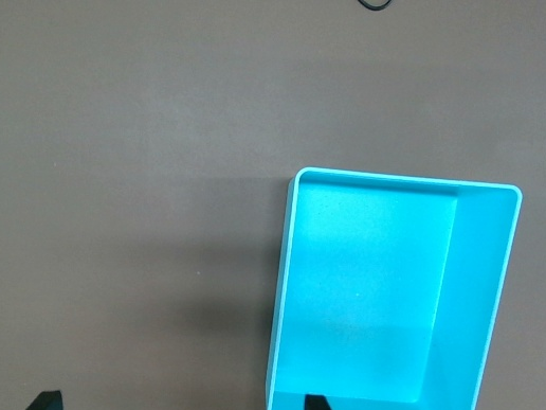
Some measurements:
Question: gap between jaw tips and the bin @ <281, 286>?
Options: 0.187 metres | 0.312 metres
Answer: 0.312 metres

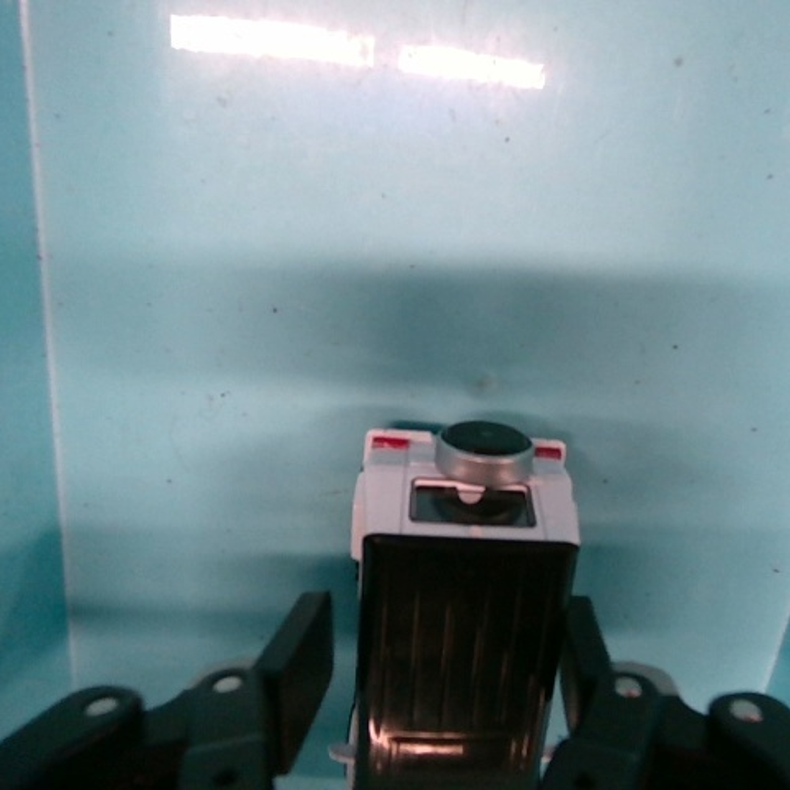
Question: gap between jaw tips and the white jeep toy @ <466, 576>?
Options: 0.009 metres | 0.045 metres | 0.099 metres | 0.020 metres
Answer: 0.045 metres

